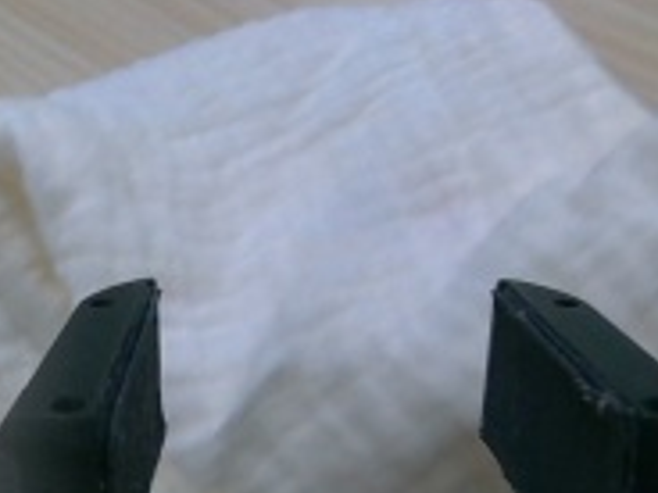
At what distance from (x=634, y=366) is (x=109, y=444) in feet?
0.169

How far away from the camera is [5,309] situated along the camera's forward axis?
0.181 metres

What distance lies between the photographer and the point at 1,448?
66mm

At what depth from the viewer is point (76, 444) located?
0.218 feet

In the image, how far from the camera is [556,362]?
8.3 centimetres

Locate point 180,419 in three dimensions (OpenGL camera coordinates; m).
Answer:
(-0.032, -0.038, -0.166)

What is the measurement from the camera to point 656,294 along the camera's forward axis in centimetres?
10.6

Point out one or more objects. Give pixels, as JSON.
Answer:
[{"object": "cloth", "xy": [359, 201]}]

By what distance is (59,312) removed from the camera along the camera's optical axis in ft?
0.597

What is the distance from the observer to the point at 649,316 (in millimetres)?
105

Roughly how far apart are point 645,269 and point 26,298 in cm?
13.7

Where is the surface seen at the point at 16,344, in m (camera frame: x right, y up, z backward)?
(-0.075, -0.024, -0.180)

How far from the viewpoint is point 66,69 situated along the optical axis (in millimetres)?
241

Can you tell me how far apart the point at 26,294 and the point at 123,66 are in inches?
3.52
